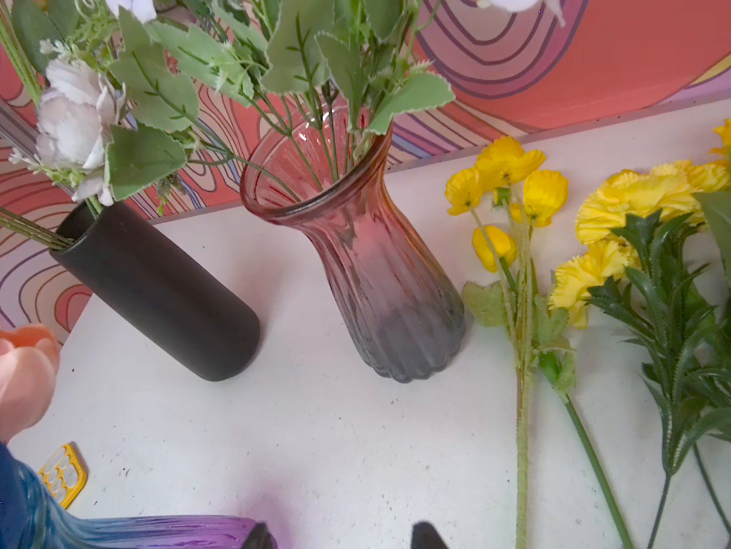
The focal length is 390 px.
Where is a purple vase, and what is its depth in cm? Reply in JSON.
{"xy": [395, 294], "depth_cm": 29.2}
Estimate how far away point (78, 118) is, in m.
0.198
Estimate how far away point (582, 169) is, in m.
0.404
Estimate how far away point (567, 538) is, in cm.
26.3
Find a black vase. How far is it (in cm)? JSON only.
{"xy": [123, 259], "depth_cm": 35.4}
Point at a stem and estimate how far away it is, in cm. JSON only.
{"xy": [574, 415], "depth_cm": 29.3}
